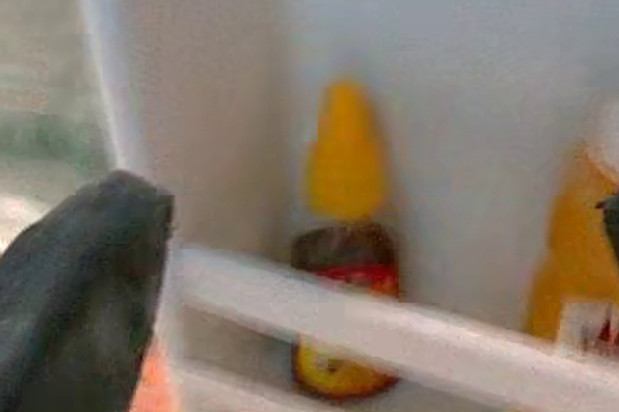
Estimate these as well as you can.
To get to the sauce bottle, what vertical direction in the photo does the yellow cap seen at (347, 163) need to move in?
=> Down.
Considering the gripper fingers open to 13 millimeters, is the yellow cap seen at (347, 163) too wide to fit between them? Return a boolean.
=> True
